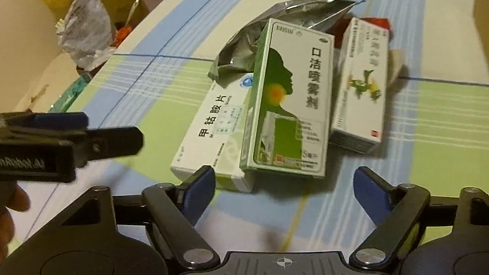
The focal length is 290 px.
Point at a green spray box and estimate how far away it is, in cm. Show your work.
Position in the image: (291, 96)
Edges: (251, 93), (331, 103)
Span in pixels = √((331 − 251)² + (103 − 93)²) = 81 px
Physical span ≈ 5.7 cm
Depth = focal length × physical span / span in pixels = 290 × 5.7 / 81 = 20.4 cm
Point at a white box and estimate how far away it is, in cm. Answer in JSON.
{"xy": [216, 132], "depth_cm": 24.1}
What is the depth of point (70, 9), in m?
0.845
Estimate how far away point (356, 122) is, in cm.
20.8
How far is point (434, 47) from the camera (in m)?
0.283
